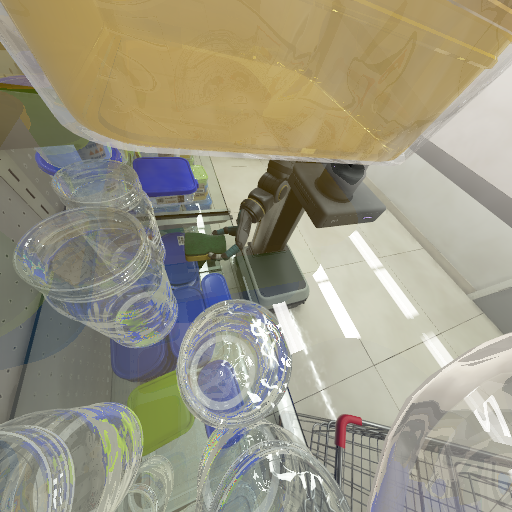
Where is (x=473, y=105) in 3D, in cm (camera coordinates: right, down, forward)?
(187.3, -129.6, 164.5)

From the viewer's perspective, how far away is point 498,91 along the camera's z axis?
151.3 centimetres

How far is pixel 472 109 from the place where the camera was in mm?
1653

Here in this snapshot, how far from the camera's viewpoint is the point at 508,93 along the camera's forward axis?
147.1cm

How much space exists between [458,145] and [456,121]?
21.7 centimetres

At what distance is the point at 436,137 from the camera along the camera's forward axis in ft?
6.236

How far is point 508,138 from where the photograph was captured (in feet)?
4.925

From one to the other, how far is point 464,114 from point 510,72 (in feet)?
0.965

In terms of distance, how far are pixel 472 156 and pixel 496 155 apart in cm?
14.8

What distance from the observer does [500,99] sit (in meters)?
1.509

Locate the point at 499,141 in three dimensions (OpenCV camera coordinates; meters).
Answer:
(1.968, -0.925, 1.544)

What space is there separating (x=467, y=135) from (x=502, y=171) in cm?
43.2

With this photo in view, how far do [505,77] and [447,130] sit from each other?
1.323ft

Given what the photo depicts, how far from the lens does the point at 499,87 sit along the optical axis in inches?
59.27

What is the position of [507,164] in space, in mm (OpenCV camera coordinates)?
(2006, -730, 1524)

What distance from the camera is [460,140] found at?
174.8 cm

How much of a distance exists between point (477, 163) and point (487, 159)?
6.0cm

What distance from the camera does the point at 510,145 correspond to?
1.497 m
